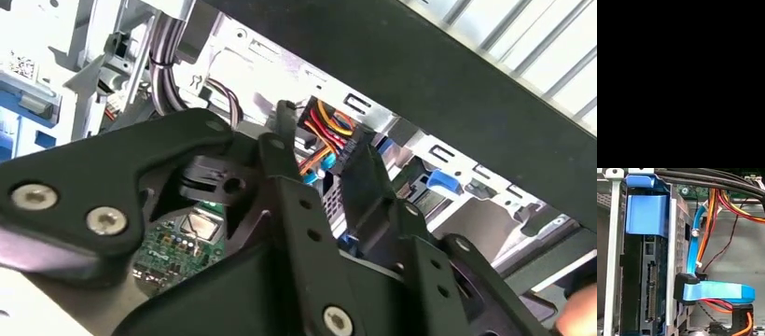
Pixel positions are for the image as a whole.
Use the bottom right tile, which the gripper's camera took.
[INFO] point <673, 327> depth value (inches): 8.9
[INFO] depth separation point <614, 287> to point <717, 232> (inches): 5.7
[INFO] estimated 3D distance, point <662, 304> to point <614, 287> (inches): 1.5
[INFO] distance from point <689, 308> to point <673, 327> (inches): 3.0
